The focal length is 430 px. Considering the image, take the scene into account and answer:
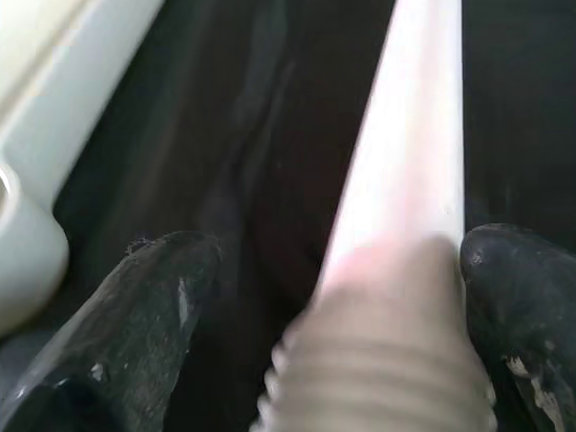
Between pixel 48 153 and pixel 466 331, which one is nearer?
pixel 466 331

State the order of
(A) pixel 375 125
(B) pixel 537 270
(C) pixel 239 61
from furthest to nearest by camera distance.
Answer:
(C) pixel 239 61
(A) pixel 375 125
(B) pixel 537 270

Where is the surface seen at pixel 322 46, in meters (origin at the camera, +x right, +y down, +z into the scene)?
(0.016, -0.080, 0.198)

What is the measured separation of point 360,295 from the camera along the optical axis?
90 millimetres

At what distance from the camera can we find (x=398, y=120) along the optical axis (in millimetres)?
128

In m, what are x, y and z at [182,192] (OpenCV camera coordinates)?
(-0.037, -0.008, 0.150)

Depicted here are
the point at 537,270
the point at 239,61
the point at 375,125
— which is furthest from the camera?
the point at 239,61

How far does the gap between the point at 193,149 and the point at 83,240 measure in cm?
5.0

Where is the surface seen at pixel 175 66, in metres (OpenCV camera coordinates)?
(-0.051, -0.069, 0.194)

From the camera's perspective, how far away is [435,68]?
14.4 centimetres

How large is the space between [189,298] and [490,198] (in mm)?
100

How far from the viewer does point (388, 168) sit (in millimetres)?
115

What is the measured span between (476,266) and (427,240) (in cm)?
1.9

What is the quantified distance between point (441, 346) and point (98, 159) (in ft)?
0.453

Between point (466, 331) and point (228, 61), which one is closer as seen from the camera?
point (466, 331)

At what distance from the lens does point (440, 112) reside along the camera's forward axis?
13.1 centimetres

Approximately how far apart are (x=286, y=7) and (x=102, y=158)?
126 millimetres

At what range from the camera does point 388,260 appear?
0.095 meters

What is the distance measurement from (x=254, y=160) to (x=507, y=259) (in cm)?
10.0

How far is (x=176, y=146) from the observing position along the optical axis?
163mm

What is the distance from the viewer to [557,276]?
0.221 feet

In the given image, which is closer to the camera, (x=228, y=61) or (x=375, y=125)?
(x=375, y=125)

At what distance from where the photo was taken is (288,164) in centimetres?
15.5
